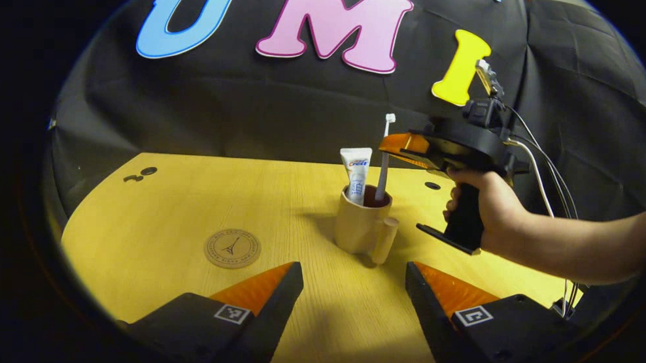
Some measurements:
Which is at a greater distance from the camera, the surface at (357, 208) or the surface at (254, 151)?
The surface at (254, 151).
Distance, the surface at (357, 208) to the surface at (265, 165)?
0.360 metres.
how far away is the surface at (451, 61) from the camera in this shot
0.440 metres.
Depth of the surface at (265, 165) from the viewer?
0.553 metres.
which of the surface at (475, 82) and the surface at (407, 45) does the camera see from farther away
The surface at (475, 82).
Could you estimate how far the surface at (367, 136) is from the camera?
0.578 metres.
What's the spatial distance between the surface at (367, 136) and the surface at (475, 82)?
0.442 metres.
